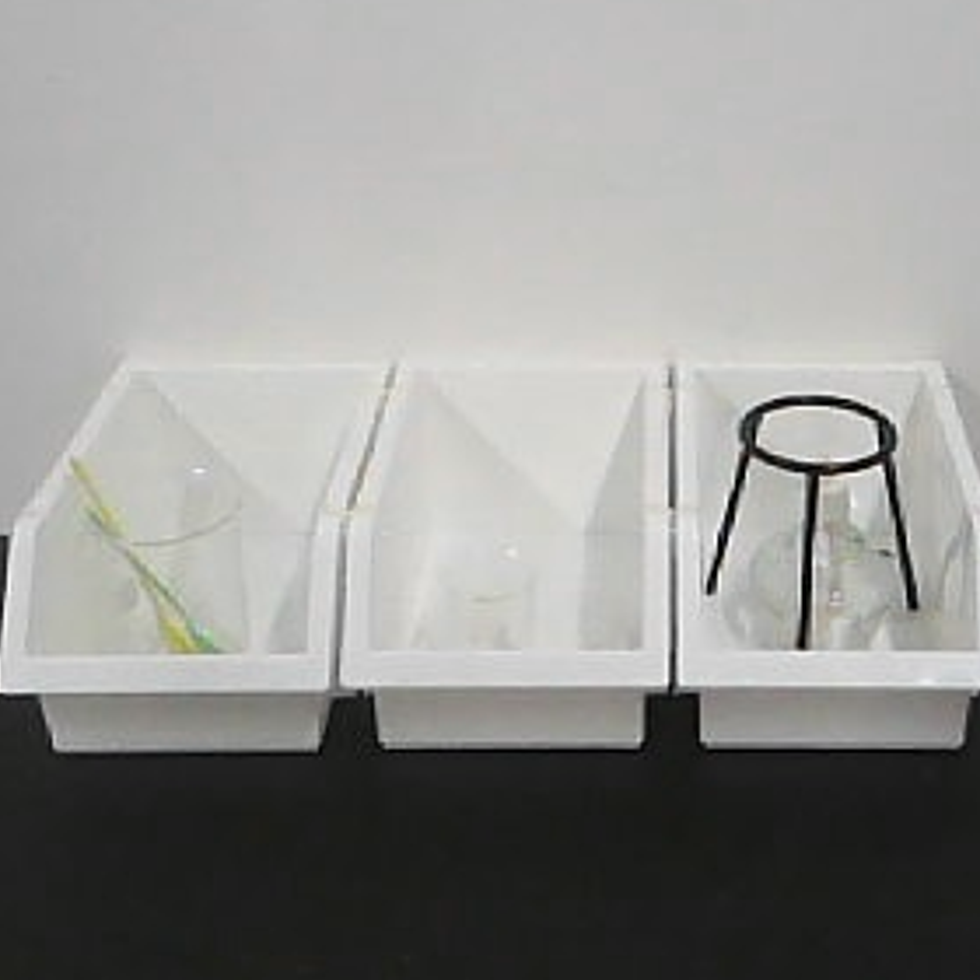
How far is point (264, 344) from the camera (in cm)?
98.3
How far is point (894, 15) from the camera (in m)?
0.911
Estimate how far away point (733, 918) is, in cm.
75.3
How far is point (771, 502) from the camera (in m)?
1.010
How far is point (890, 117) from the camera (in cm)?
92.8
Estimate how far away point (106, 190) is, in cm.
94.5
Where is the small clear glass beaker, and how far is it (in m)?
(491, 579), 0.969 m
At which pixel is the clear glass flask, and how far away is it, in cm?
(855, 610), 91.1 cm
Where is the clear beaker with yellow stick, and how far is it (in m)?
(183, 558), 0.985 m
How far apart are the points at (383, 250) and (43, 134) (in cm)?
19.2
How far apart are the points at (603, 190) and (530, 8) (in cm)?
10.6
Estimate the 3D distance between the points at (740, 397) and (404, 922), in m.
0.365
